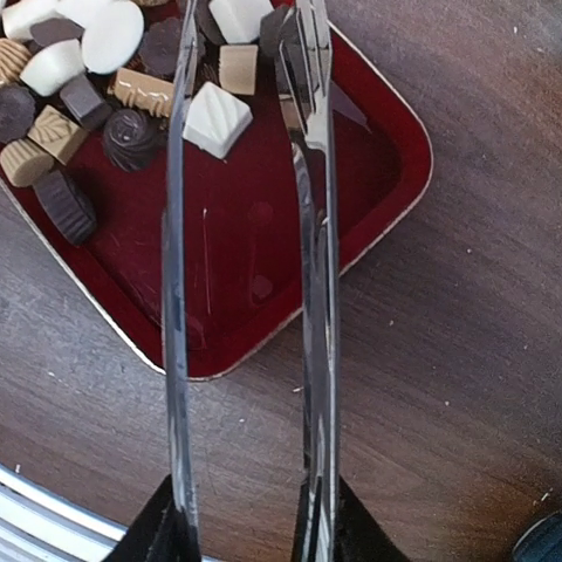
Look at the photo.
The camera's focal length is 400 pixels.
Q1. If the round white chocolate at pixel (112, 38) is tapped gently on its right side as the camera sees it, so it shifts a bit, are the white square chocolate at pixel (219, 117) and the round white chocolate at pixel (112, 38) further apart or closer together afterwards?
A1. Further apart

Q2. Which way, left or right, should the view swing so the shot moves off the round white chocolate at pixel (112, 38) and onto the white square chocolate at pixel (219, 117)?
A2. Right

